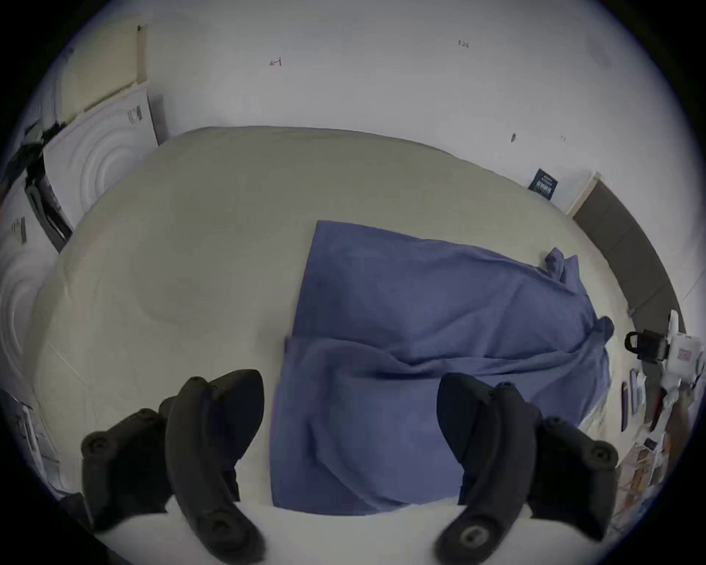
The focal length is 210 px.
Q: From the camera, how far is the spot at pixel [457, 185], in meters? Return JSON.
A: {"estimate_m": 0.459}
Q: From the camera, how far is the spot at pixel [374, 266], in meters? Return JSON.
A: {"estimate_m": 0.246}
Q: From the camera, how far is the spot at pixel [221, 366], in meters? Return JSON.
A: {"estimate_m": 0.164}
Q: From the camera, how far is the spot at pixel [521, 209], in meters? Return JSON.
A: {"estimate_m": 0.484}
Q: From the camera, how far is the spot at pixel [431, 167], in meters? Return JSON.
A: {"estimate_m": 0.497}
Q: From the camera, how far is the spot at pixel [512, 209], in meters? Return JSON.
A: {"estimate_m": 0.460}
